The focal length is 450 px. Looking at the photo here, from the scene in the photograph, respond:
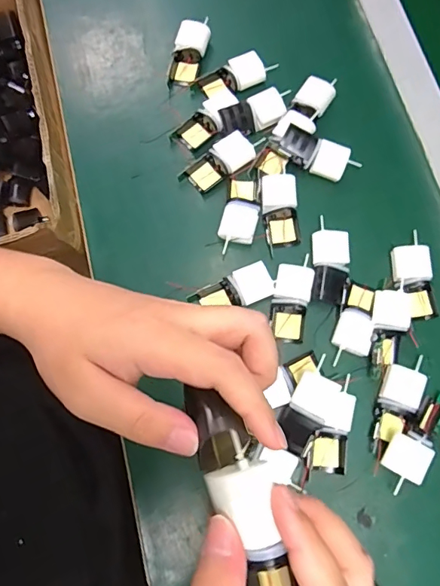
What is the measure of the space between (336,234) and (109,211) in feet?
0.81

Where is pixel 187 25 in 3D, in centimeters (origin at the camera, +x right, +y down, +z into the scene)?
(-3.8, -31.9, 54.2)

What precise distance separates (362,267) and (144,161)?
26.2 cm

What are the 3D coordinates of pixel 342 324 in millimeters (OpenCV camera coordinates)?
(123, 31, 456)

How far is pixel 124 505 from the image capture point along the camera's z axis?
1.367 feet

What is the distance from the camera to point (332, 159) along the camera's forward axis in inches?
19.64

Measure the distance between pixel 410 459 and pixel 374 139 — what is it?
1.133 feet

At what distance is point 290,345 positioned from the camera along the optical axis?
1.524 ft

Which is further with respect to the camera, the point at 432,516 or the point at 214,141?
the point at 214,141

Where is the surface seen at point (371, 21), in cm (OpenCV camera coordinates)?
(19.2, -34.5, 57.7)

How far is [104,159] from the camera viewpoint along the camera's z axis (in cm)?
52.0

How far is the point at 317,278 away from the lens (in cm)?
46.8

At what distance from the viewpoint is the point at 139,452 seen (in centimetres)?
44.7

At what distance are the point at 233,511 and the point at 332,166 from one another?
0.39 meters

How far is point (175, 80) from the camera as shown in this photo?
0.55 meters

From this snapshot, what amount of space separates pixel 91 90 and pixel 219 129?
16.8 cm

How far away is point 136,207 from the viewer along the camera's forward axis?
50.2cm

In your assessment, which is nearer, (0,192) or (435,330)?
(435,330)

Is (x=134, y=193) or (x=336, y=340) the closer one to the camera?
(x=336, y=340)

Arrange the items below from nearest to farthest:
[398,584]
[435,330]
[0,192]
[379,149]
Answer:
[398,584]
[435,330]
[379,149]
[0,192]

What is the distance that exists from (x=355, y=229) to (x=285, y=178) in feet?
0.30

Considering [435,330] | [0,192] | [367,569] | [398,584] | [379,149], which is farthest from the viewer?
[0,192]

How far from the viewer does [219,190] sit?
51.2 cm
